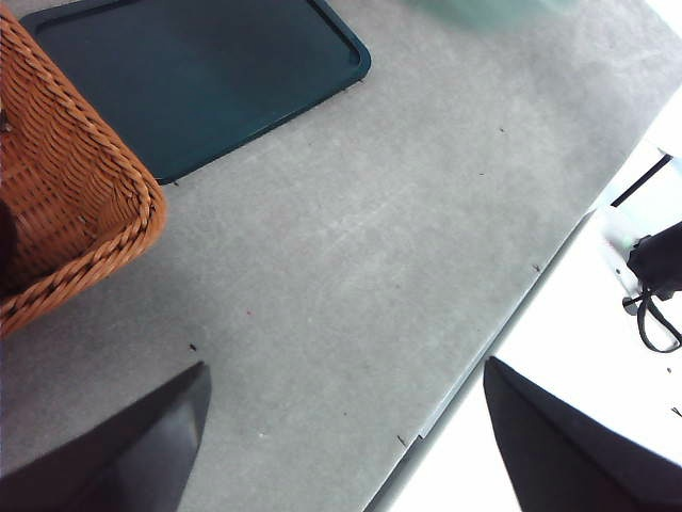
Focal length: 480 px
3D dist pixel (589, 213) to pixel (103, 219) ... 18.8 in
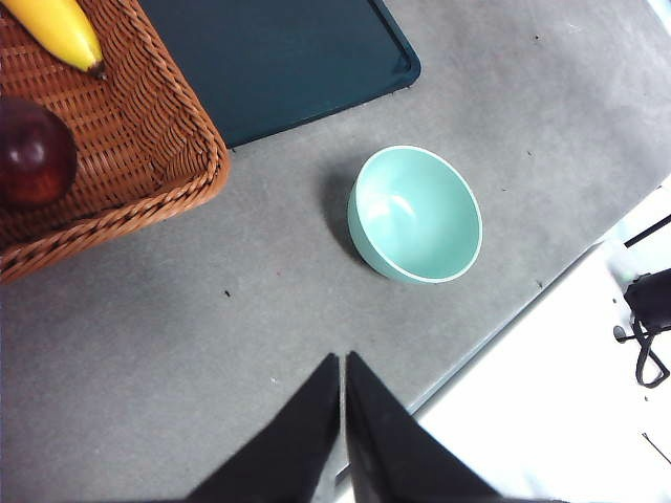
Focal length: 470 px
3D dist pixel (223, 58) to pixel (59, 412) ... 12.0 in
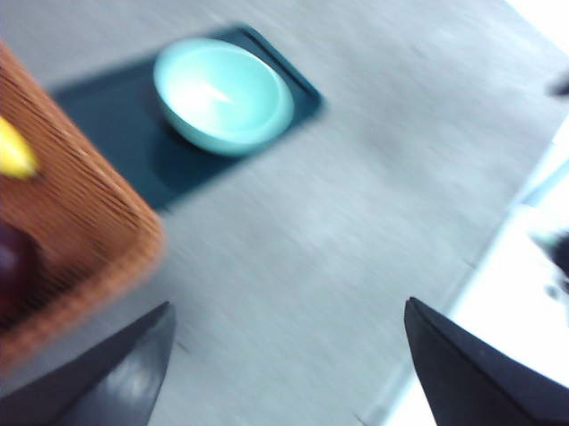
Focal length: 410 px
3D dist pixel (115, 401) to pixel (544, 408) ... 3.3 in
